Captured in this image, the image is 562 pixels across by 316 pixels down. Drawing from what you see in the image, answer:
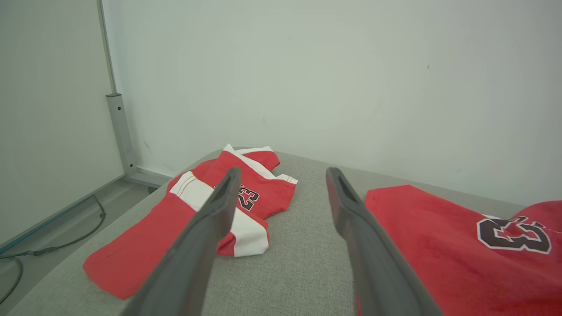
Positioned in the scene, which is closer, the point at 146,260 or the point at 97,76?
the point at 146,260

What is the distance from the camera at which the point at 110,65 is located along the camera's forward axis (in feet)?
2.162

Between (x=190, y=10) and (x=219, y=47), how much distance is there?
124 millimetres

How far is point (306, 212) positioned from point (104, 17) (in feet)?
2.713

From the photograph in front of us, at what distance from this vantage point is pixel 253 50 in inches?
22.74

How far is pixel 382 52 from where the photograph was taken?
1.673ft

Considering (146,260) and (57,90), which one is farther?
(57,90)

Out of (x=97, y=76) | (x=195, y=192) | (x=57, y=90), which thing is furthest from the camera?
(x=97, y=76)

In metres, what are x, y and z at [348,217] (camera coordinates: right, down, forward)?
(0.025, 0.024, 0.079)

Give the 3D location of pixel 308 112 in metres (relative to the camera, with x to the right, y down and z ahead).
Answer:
(0.079, -0.110, 0.606)

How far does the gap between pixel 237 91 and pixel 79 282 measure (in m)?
0.533

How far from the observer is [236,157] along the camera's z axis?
1.136 ft

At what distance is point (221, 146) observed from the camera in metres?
0.716

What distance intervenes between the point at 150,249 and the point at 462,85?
683 mm

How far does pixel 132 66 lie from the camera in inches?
26.92

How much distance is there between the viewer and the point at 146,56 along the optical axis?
659 millimetres

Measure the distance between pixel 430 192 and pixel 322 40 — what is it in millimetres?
418

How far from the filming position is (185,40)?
61.1 cm

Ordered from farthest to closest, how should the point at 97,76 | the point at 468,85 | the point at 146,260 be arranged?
the point at 97,76 > the point at 468,85 > the point at 146,260

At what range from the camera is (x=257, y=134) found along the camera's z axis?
26.36 inches

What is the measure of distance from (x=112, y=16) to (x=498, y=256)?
1011 millimetres

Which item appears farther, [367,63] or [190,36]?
[190,36]

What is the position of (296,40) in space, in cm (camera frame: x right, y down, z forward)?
(4.3, -28.3, 54.5)
